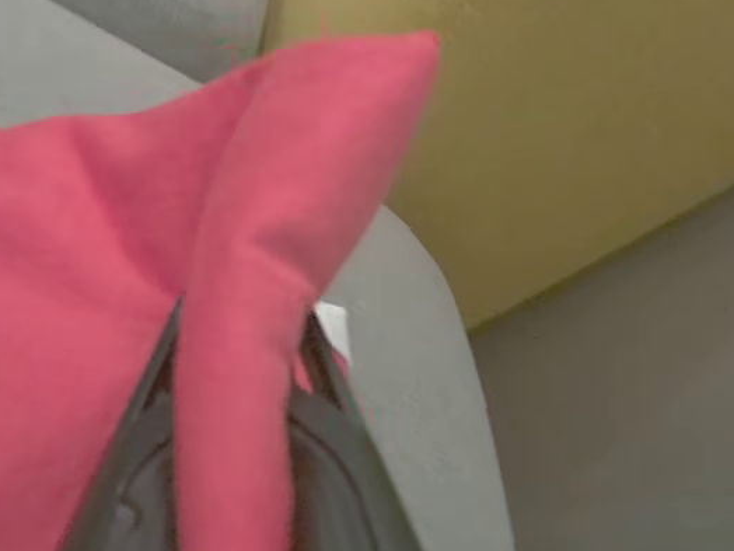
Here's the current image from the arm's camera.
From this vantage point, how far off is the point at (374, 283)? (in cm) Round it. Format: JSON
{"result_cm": 39}

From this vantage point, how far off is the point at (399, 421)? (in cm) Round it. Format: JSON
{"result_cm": 34}

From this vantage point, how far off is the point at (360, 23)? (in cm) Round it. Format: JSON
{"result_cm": 48}

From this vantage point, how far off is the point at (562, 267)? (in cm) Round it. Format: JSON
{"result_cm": 63}

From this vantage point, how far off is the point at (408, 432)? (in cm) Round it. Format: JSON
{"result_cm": 34}

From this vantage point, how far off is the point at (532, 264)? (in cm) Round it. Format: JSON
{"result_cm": 62}

